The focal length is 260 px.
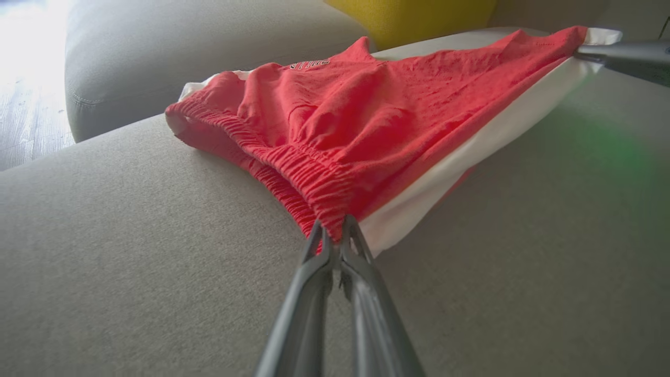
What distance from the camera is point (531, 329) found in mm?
126

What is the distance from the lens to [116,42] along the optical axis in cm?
43.8

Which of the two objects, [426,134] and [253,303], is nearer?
[253,303]

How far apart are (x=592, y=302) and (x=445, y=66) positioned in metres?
0.226

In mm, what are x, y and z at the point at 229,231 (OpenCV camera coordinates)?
(-65, 33, 162)

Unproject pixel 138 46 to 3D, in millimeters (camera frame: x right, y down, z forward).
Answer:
(-329, -226, 422)

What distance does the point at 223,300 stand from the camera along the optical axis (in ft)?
0.443

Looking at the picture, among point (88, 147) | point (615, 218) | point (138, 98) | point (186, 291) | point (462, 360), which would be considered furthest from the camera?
point (138, 98)

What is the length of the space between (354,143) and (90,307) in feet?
0.563

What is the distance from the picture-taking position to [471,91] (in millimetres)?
221

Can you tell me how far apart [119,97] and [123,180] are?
0.254 metres

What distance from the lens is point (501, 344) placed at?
0.400 feet

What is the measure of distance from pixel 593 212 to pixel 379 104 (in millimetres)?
172

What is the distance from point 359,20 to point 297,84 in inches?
18.96

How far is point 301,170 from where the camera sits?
127 mm

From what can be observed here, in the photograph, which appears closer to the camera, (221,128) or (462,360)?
(462,360)

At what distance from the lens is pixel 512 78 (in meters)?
0.217

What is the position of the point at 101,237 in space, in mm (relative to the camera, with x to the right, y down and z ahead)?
(-150, 38, 161)

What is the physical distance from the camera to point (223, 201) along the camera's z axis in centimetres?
17.7

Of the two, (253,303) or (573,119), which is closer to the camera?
(253,303)

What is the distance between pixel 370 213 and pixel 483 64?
21.8 centimetres

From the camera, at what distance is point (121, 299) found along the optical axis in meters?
0.135

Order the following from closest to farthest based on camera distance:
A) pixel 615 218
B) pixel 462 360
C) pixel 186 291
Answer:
pixel 462 360, pixel 186 291, pixel 615 218
